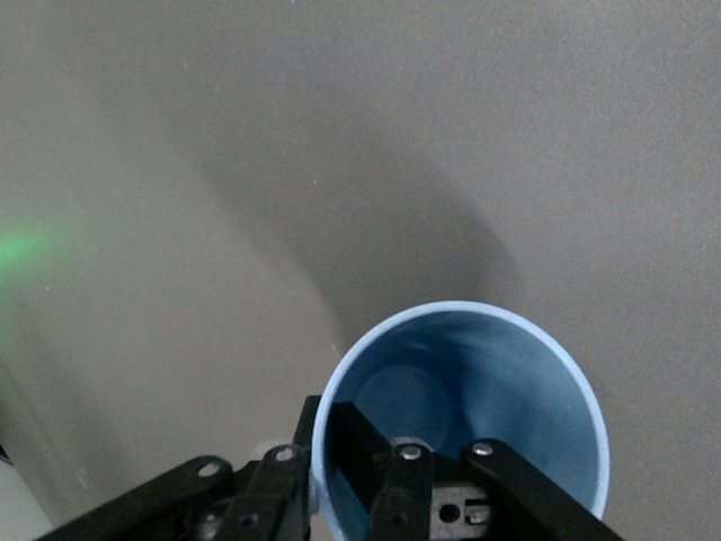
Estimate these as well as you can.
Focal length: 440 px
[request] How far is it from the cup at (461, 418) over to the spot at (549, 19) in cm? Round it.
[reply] Estimated: 17 cm.
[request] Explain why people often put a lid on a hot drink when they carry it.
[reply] A lid helps stop the drink from spilling and keeps it warm for longer.
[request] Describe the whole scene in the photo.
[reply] A black gripper is holding a light blue cup by its rim, with one finger reaching inside it. Behind it is a plain grey surface with a soft shadow across it. A faint green glow shows at the left edge.
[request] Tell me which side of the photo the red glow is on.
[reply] The glow is on the left side, but it's green rather than red.
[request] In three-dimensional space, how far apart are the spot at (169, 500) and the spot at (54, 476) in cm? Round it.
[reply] Somewhere around 56 cm.
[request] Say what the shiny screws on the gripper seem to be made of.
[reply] Silvery metal.
